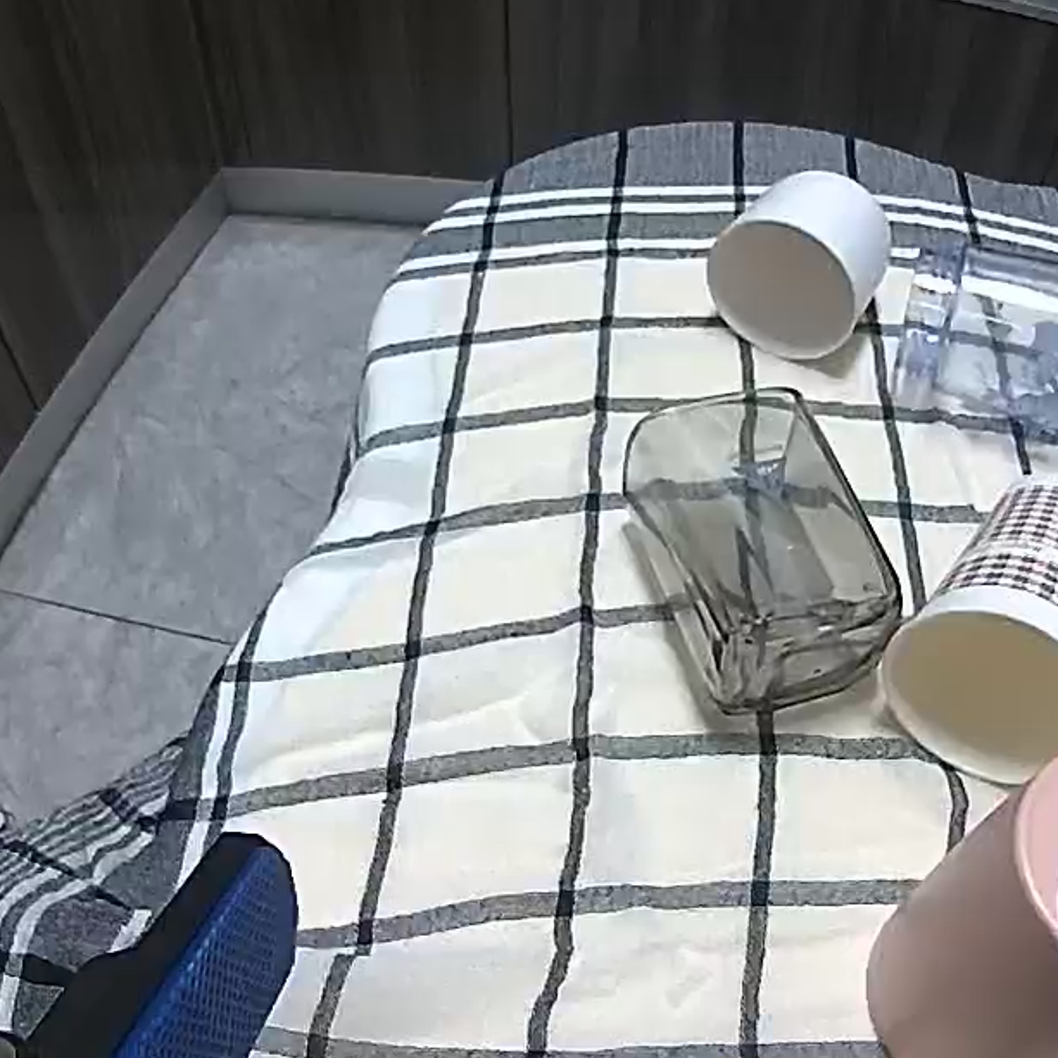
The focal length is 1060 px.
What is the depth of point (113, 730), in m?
0.849
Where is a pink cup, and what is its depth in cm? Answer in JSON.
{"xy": [982, 1017], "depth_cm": 23.4}
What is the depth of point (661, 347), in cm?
45.2
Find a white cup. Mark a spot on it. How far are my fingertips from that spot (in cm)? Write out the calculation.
Where the fingertips would meet: at (676, 832), depth ≈ 13.1 cm
White cup: at (799, 261), depth ≈ 41.6 cm
Ahead = object depth − fingertip depth = 41.6 − 13.1 = 28.5 cm
Right of the fingertips ≈ 4.9 cm
Down from the fingertips ≈ -15.4 cm
Total distance = √(ahead² + right² + down²) = √(28.5² + 4.9² + (-15.4)²) = 32.8 cm
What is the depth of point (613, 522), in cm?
39.1
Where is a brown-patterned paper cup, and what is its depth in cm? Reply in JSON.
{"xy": [1001, 675], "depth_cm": 30.9}
